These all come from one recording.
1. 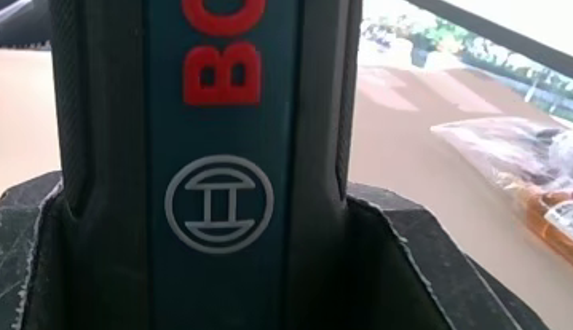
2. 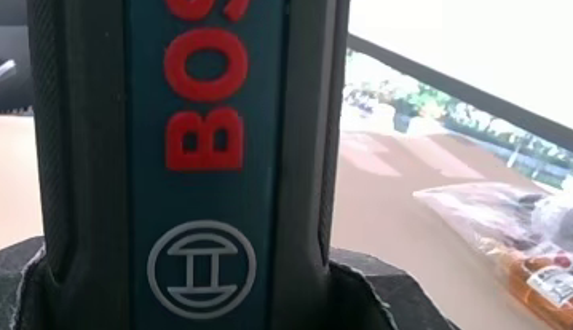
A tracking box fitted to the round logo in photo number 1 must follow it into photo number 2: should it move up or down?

down

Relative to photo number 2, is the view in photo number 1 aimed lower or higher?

lower

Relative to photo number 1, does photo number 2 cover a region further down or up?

up

